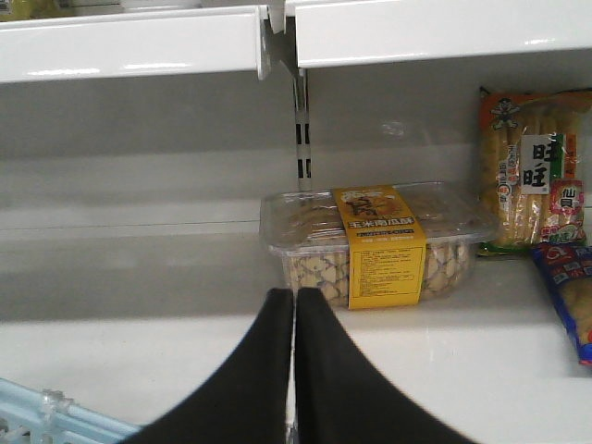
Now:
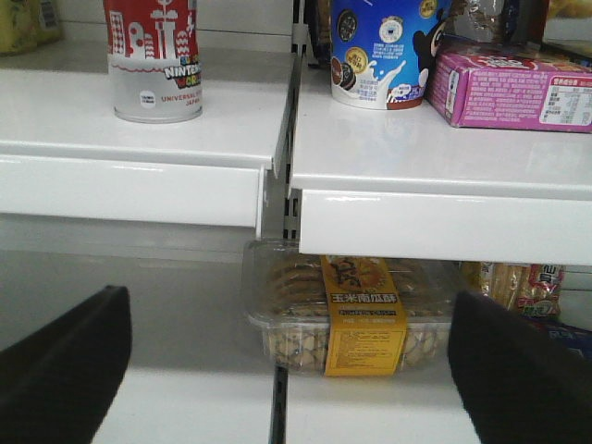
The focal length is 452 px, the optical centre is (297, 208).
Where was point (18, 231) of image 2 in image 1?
[46, 220]
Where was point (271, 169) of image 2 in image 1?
[267, 19]
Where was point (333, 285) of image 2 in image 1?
[349, 216]
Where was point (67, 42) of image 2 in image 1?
hidden
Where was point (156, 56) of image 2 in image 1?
out of view
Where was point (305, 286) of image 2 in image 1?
[322, 221]
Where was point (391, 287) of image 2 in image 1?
[408, 212]
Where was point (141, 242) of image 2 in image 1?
[163, 220]
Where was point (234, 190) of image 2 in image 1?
[233, 35]
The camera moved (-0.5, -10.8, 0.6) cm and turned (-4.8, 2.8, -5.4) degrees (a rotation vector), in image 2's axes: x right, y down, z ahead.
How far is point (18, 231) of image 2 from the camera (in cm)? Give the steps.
In image 1: (46, 220)
Lens distortion: small
Without the rotation = (46, 220) rotated by (4.8, -2.8, 5.4) degrees = (17, 156)
Shift in y = 156 - 231 = -75 px
Pixels from centre = 156 - 208 = -52 px
Depth = (focal length * move down - pixels from centre * move ahead) / shift = (452 * (-10.8) - (-52) * 0.6) / (-75) = (-4881.6 - (-31.2)) / (-75) = -4850.4 / (-75) = 64.7 cm
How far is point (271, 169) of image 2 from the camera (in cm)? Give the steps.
In image 1: (267, 19)
Lens distortion: small
Without the rotation = (267, 19) rotated by (4.8, -2.8, 5.4) degrees = (264, -31)
Shift in y = -31 - 169 = -200 px
Pixels from centre = -31 - 208 = -239 px
Depth = (focal length * move down - pixels from centre * move ahead) / shift = (452 * (-10.8) - (-239) * 0.6) / (-200) = (-4881.6 - (-143.4)) / (-200) = -4738.2 / (-200) = 23.7 cm
